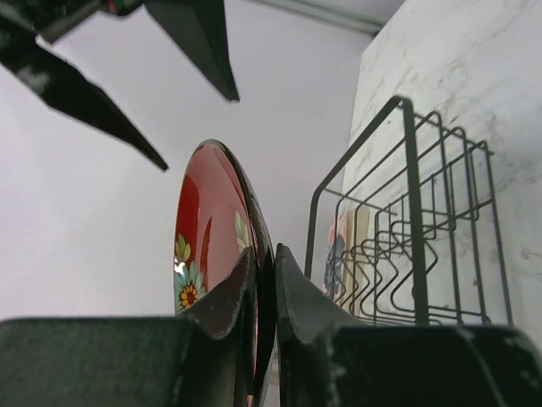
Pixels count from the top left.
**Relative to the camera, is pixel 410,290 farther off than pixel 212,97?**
no

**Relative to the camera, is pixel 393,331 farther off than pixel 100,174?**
no

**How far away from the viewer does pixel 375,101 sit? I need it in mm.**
650 millimeters

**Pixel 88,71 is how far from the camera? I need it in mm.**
677 millimeters

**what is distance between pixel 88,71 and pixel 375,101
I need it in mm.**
551 millimeters

